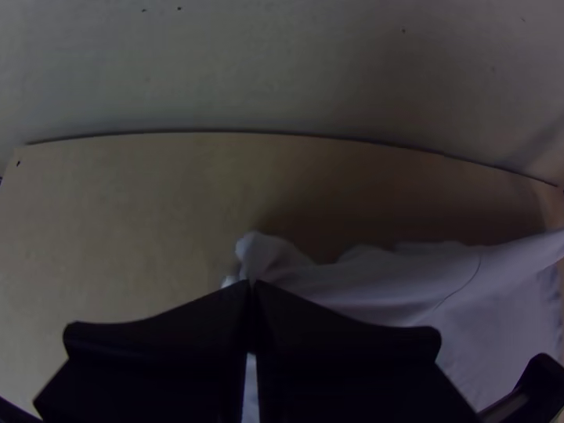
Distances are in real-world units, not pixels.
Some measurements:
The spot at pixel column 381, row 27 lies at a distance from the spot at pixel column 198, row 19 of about 0.159m.
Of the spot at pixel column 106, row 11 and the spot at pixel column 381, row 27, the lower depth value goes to the spot at pixel column 106, row 11.
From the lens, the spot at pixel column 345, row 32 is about 0.197m away.
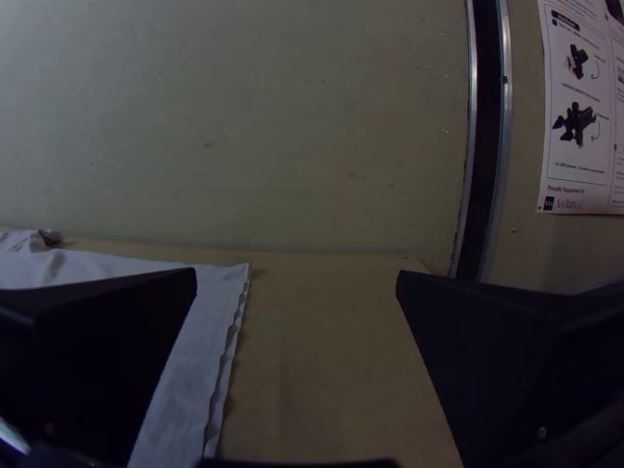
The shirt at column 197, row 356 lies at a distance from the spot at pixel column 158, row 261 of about 0.251m.
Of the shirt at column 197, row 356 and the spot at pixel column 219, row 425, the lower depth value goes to the spot at pixel column 219, row 425.
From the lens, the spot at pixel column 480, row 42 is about 0.494m away.
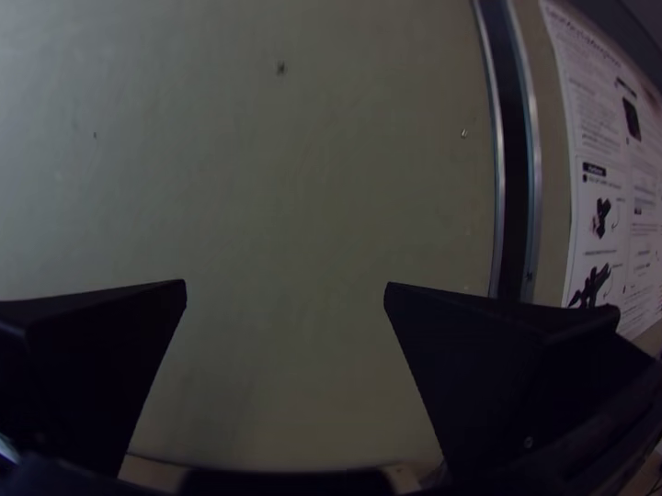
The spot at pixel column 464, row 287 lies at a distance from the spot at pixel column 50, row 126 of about 0.745m.
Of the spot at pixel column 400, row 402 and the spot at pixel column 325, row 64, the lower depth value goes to the spot at pixel column 325, row 64.
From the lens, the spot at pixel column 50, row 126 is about 0.337m away.
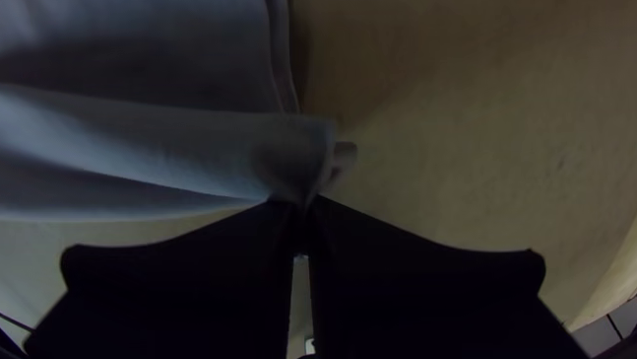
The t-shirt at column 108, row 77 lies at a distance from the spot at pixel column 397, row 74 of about 0.131m.
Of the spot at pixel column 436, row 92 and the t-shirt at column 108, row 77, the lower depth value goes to the t-shirt at column 108, row 77.
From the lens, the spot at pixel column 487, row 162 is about 0.171m away.
